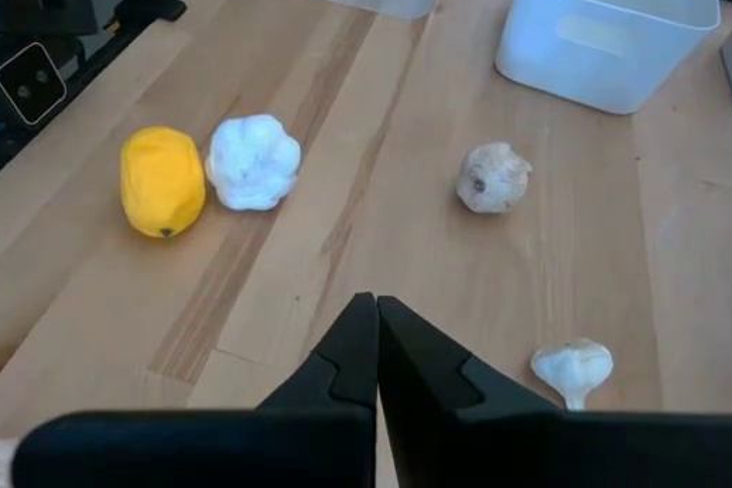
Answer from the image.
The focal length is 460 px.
In order to align with the garlic bulb located at (496, 169), should the arm translate left or right? -> Right
What's the lateral misalignment of the yellow lemon relative to the jaws? No need to be exact. Write numbers in words. -> Four inches to the left
Along the approach direction, how far must the gripper still advance to reach the yellow lemon? No need to be exact. Write numbers in words. -> Six inches
After going 5 inches forward, am I still short of the garlic bulb located at (496, 169)? -> Yes
